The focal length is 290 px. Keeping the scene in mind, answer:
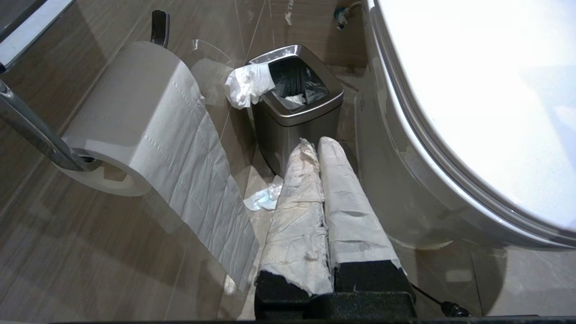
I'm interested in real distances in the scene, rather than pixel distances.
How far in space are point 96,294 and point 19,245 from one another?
102 millimetres

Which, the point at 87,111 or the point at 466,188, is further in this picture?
the point at 466,188

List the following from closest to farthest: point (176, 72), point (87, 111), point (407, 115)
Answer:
point (87, 111)
point (176, 72)
point (407, 115)

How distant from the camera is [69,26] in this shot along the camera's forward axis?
221 mm

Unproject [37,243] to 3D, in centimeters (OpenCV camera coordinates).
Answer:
(-18.6, 5.7, 21.4)

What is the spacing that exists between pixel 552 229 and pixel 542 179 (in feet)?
0.190

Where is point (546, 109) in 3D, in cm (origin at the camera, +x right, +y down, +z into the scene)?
(34.7, -7.8, 38.8)

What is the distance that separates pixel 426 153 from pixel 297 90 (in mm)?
452

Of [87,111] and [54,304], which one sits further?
[54,304]

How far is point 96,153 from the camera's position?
164mm

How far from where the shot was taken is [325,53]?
1090mm

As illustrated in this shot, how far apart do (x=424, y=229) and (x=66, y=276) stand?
0.613m

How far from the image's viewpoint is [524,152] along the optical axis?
350mm

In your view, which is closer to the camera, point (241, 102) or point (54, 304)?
point (54, 304)

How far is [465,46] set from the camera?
1.491ft

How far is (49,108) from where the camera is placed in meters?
0.213

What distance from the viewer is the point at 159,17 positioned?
0.688ft

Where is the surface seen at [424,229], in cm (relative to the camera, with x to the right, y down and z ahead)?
(29.1, 13.4, 62.5)

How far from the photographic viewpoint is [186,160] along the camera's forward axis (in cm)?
23.6

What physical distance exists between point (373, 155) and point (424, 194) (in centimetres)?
31.6

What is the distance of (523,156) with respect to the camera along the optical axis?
1.139ft

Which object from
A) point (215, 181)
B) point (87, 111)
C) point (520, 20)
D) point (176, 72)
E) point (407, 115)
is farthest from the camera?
point (520, 20)

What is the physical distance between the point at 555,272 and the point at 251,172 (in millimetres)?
792
